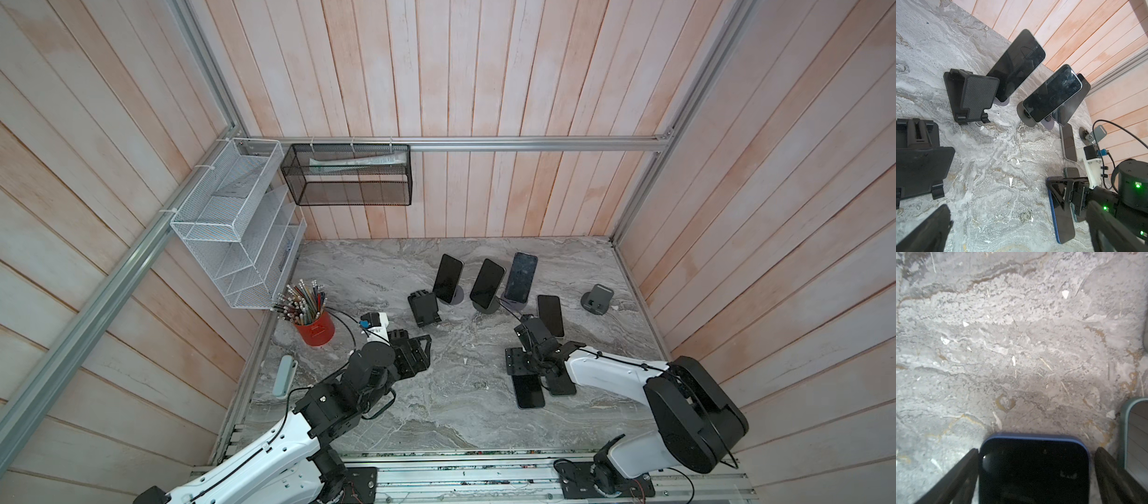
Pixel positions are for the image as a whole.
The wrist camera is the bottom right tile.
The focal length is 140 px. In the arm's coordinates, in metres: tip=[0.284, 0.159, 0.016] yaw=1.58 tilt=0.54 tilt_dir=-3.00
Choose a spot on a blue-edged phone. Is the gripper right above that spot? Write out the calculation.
Blue-edged phone: at (1033, 470)
Going straight down, the gripper lands at: (1034, 456)
Gap right in the image: about 0.000 m
Gap up in the image: about -0.006 m
Image right, in the arm's axes = (cos(yaw), sin(yaw)) = (cos(1.58), sin(1.58)) = (-0.009, 1.000)
Image up, in the arm's axes = (-sin(yaw), cos(yaw)) = (-1.000, -0.009)
Move = gap right * image right + gap up * image up = 0.000 * (-0.009, 1.000) + (-0.006) * (-1.000, -0.009) = (0.006, 0.000) m
Goal = tip + move = (0.284, 0.159) + (0.006, 0.000) = (0.290, 0.159) m
Distance to move = sqrt(0.006^2 + 0.000^2) = 0.006 m
Lined up (within 0.02 m)? 0.006 < 0.02, so yes
